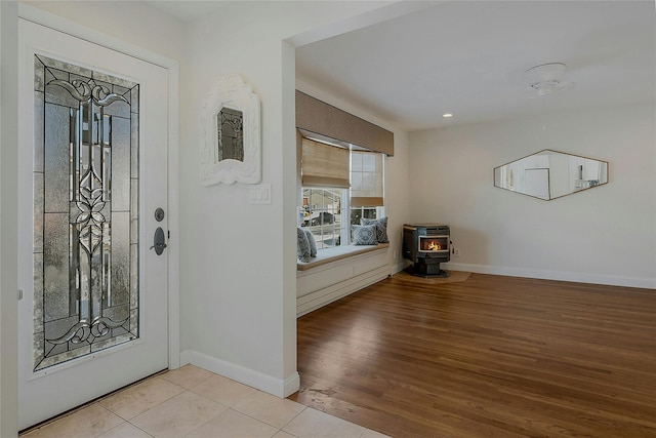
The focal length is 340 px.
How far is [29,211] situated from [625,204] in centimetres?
673

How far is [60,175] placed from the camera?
6.53 ft

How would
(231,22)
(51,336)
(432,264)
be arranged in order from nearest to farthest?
(51,336)
(231,22)
(432,264)

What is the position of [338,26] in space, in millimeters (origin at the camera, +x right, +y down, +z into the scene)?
(62, -1114, 1994)

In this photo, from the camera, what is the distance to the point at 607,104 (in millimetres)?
4914

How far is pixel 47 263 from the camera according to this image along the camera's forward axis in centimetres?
195

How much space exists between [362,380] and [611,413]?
146cm

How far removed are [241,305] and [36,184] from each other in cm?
136

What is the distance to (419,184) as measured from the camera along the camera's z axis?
21.7ft

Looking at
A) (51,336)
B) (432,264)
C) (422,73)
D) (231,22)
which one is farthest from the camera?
(432,264)

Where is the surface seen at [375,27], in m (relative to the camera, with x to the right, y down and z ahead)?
(0.38, -1.52, 2.73)

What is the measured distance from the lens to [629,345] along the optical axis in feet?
9.76

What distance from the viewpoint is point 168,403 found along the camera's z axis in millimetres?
2119

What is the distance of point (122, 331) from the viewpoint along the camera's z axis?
90.5 inches

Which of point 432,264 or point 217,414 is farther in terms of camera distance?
point 432,264

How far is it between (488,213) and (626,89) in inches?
97.1

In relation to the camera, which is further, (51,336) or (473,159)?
(473,159)

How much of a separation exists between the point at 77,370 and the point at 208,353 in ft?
2.59

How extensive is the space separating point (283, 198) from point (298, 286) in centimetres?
184

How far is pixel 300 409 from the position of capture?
205 centimetres

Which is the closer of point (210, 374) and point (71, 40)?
point (71, 40)

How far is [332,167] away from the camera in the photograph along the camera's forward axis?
4777 mm

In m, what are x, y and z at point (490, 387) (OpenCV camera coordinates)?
(1.08, 1.12, 2.30)
